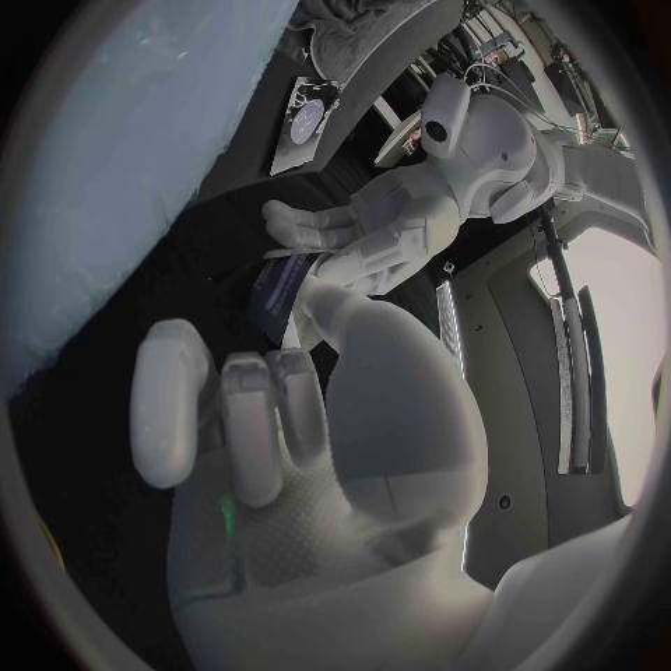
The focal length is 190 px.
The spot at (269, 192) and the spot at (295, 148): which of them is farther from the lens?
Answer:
the spot at (269, 192)
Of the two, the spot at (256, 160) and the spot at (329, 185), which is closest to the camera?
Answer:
the spot at (256, 160)
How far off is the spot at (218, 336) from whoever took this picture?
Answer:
0.503 m
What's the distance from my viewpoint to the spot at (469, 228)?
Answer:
2.070 m
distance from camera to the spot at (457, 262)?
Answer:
2.373 m
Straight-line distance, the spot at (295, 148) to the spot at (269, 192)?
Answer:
0.627 m
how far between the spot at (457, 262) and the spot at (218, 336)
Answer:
3.053 m
